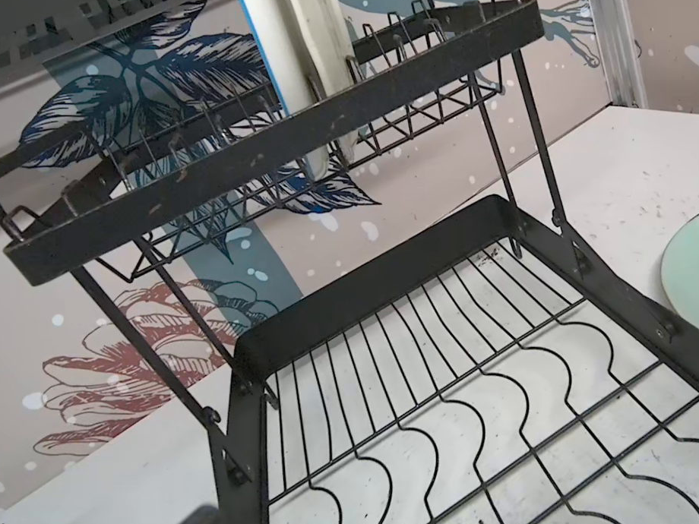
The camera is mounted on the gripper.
1. What depth would a depth sensor at the camera report for the surface at (379, 501)? Round it.
Roughly 0.34 metres
2. What depth would a depth sensor at the camera report for the surface at (469, 386)? Round it.
Roughly 0.38 metres
3. What depth would a depth sensor at the camera report for the surface at (368, 475)? Round it.
Roughly 0.36 metres
4. What depth would a depth sensor at the camera report for the surface at (676, 169)? Round it.
Roughly 0.50 metres
